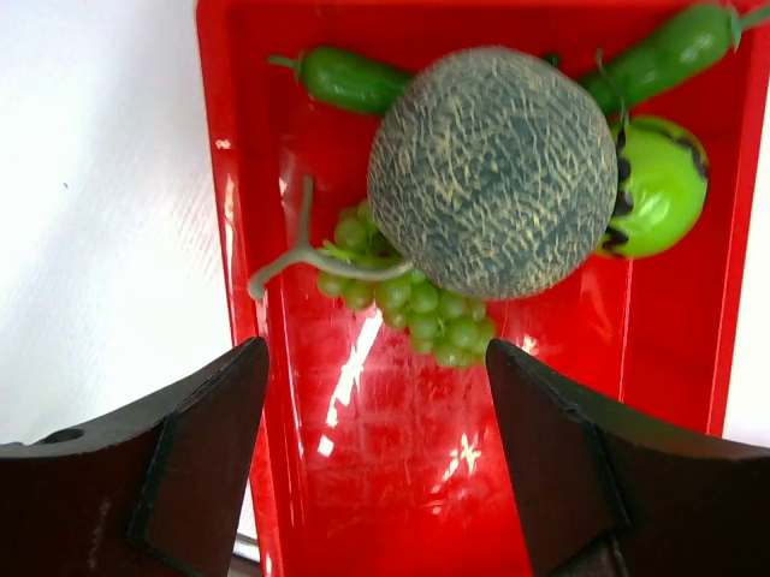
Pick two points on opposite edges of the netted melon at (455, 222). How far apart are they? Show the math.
True size ≈ 10.1 cm
Endpoints: (371, 154), (539, 290)
Size in pixels = √((539 - 371)² + (290 - 154)²) = 216 px
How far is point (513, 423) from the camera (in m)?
0.13
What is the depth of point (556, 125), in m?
0.18
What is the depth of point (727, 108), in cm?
25.9
